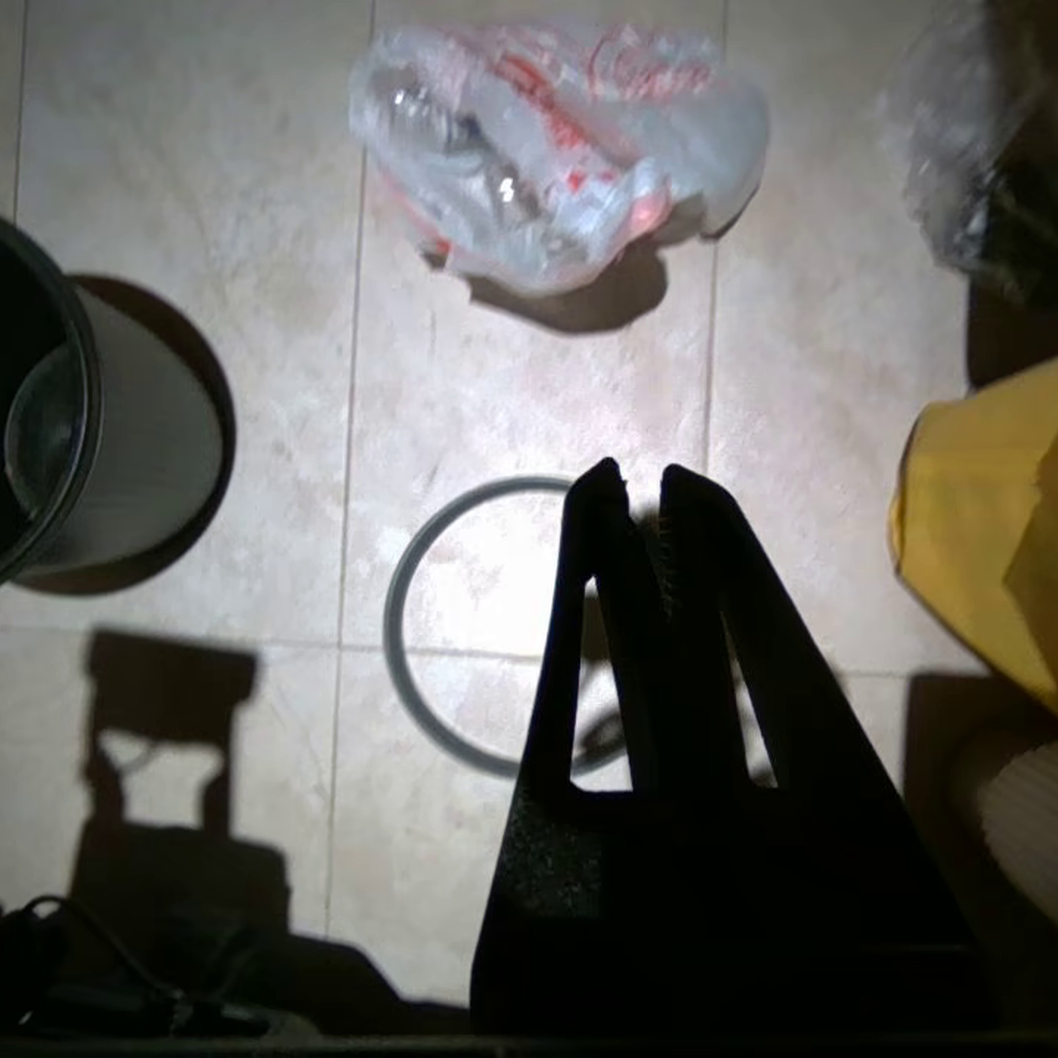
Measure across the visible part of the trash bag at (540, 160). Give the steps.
Real span ≈ 31.9 cm
Endpoints: (373, 160), (763, 160)
Span in the image = 763 - 373 = 390 px
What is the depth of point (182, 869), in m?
0.81
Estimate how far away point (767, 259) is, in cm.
80.2
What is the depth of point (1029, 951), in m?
0.79
